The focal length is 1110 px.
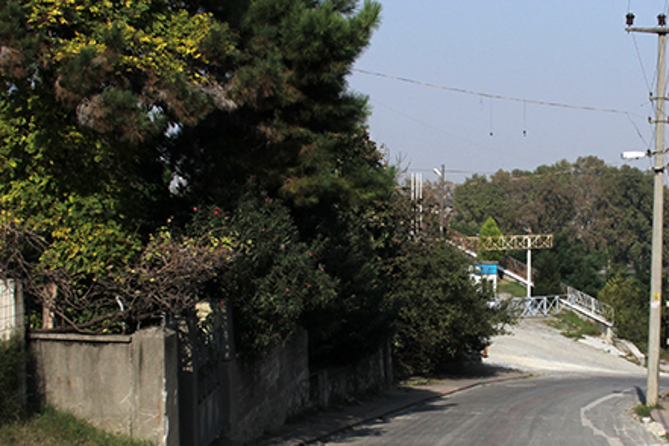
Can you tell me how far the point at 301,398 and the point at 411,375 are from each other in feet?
57.1

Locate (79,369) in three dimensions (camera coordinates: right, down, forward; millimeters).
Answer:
(-3226, 1884, 14415)

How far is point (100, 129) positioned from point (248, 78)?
9.17ft

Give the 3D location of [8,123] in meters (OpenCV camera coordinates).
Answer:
(-4.64, -1.39, 16.70)

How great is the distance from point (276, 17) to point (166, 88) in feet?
10.6

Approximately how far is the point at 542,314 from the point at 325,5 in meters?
57.9

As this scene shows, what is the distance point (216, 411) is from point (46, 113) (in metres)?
5.07

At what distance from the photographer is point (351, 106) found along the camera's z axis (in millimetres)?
20691

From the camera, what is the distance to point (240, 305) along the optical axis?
18433mm

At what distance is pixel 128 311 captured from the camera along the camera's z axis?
15.1 m

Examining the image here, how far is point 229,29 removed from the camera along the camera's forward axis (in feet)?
59.7

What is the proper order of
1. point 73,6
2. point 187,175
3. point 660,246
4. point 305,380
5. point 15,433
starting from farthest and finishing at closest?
point 660,246 > point 305,380 > point 187,175 > point 73,6 > point 15,433

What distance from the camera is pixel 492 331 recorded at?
42.4 m

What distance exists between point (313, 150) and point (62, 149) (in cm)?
477

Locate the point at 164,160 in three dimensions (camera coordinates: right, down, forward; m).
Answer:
(-2.85, -1.04, 19.43)

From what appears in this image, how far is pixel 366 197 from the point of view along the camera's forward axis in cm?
2204

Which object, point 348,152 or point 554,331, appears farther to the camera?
point 554,331

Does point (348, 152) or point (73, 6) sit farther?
point (348, 152)

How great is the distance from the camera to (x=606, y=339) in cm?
6906

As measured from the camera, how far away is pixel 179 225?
18.9m

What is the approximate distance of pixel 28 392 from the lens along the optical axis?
14.2 meters

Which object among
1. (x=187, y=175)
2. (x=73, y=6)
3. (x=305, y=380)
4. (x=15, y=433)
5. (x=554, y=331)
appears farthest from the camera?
(x=554, y=331)

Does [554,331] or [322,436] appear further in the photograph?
[554,331]
